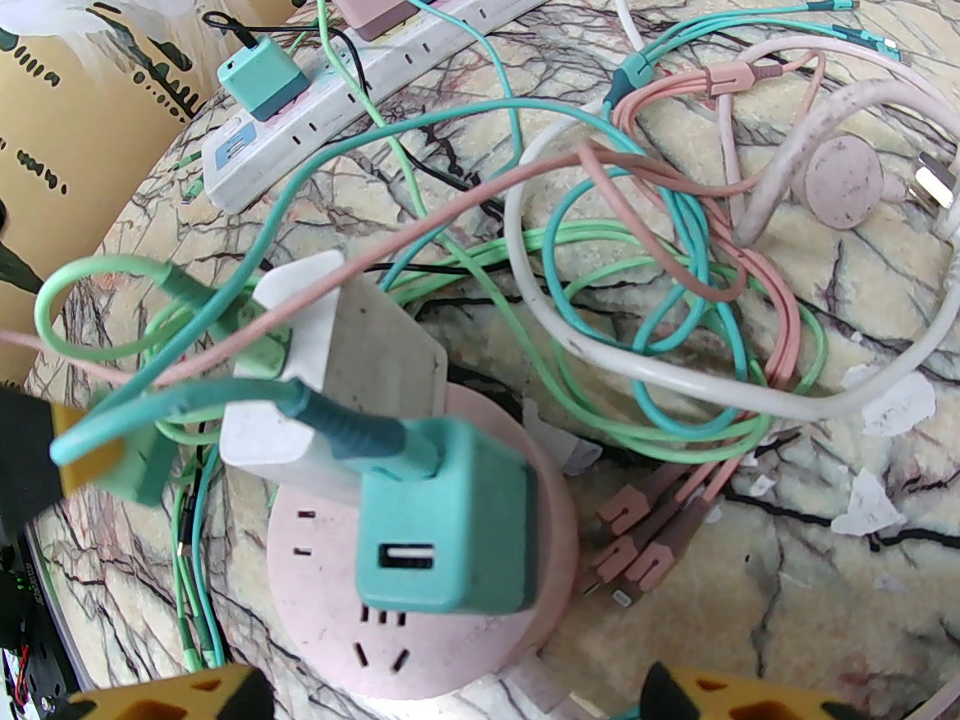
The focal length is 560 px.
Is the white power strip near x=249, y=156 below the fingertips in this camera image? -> No
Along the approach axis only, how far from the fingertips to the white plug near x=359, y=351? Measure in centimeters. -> 6 cm
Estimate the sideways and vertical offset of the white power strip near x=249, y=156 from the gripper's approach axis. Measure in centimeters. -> Left by 13 cm, then up by 7 cm
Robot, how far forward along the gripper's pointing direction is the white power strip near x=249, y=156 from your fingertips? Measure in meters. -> 0.27 m
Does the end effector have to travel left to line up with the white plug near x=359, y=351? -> Yes
